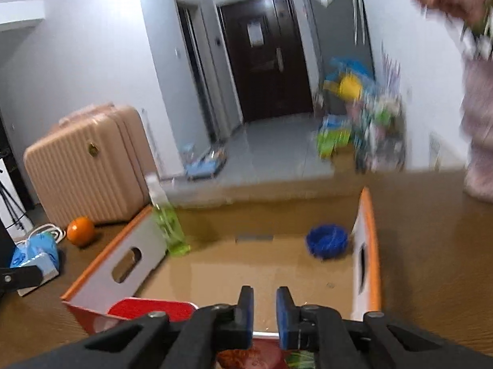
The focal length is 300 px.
By my estimate, the cap at [327, 241] is 36.4 centimetres from the camera.
The bottle at [168, 222] and the box at [369, 222] differ in depth, and the closer of them is the box.
For the cap at [327, 241], the width is 5.3 centimetres.
